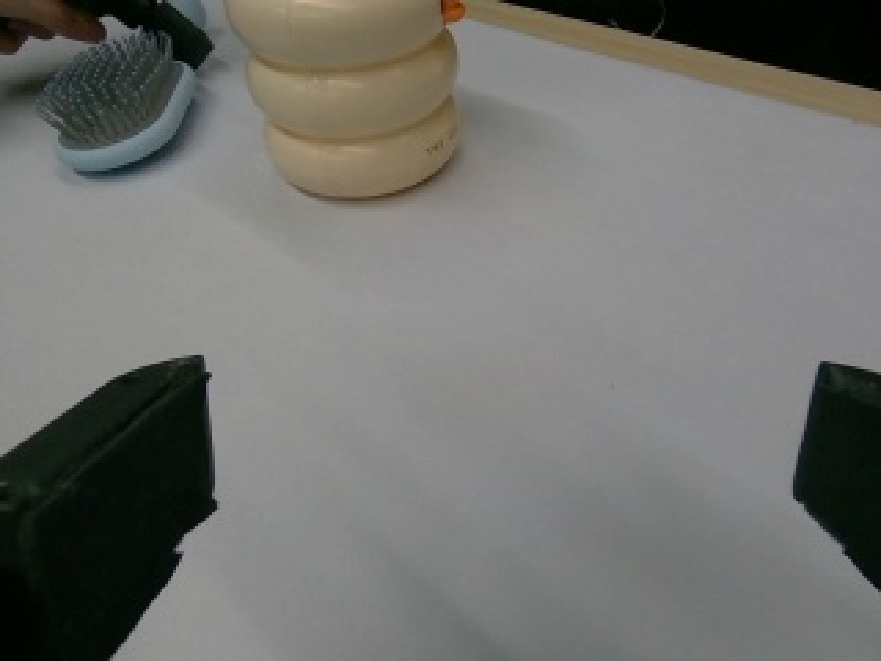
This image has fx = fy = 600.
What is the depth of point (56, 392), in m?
0.226
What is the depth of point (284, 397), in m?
0.217
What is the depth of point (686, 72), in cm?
42.5
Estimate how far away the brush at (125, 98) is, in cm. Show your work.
Actual span: about 8.5 cm
Edge pixels: (58, 132), (189, 67)
Span in pixels = sqrt((189 - 58)^2 + (132 - 67)^2) = 146 px
Distance from the camera = focal length * actual span / span in pixels = 600 * 8.5 / 146 = 34.9 cm
